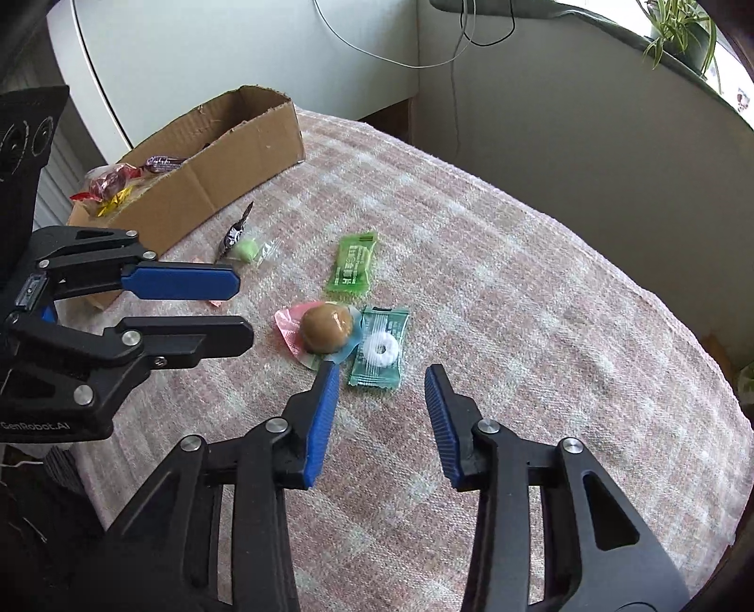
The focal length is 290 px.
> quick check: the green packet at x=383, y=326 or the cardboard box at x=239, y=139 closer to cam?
green packet
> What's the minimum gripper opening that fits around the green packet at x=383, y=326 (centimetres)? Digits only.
2.2
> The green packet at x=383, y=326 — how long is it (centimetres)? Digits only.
4.2
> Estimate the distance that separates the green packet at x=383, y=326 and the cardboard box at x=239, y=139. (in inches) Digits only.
7.1
